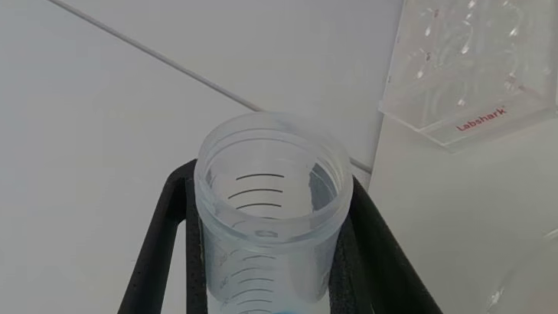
When point (279, 11) and point (527, 172) are compared by distance to the camera, the closer is point (527, 172).
When point (100, 154) and point (6, 253) are compared by distance to the camera, the closer is point (6, 253).
Measured point to point, point (100, 154) and point (479, 99) are 26 cm apart.
Point (438, 60) is at a depth of 34 cm.
The image puts point (479, 99) at a depth of 34 cm.
Taking depth into account, point (122, 96) and point (6, 253) are 14 cm apart.
